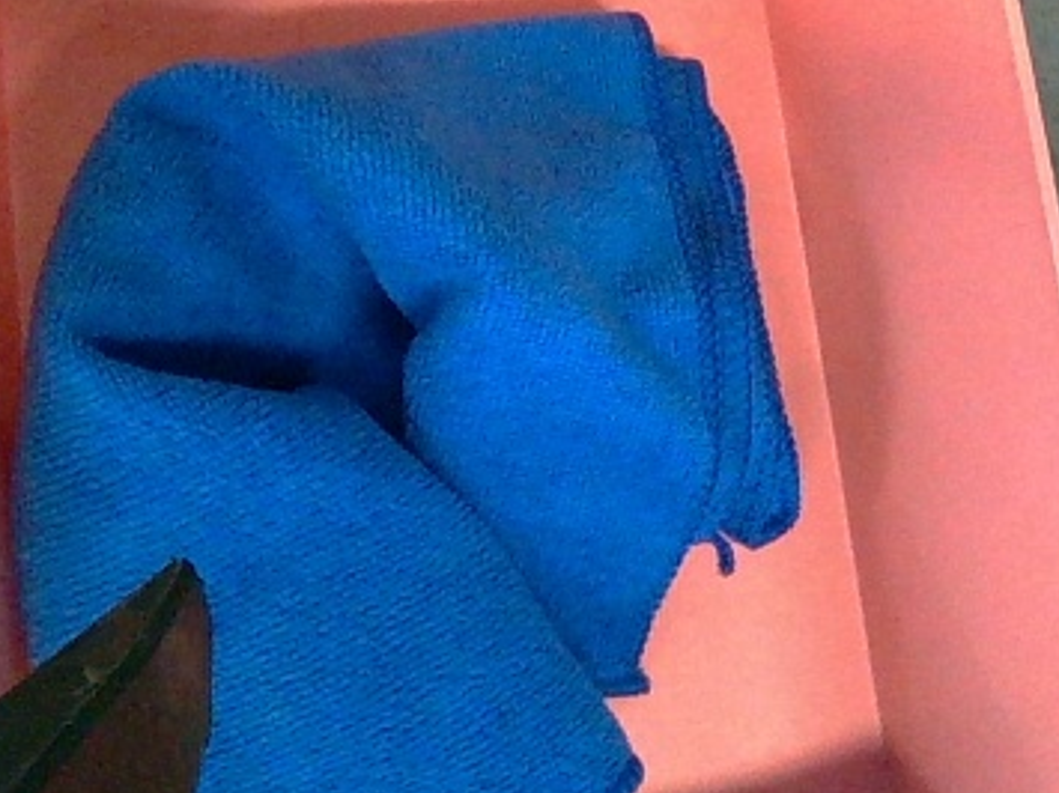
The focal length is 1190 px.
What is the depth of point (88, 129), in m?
0.314
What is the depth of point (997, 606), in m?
0.302
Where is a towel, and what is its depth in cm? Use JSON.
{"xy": [389, 487], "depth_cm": 26.1}
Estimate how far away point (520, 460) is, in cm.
28.1
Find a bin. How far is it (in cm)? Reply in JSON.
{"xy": [941, 278], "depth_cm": 31.7}
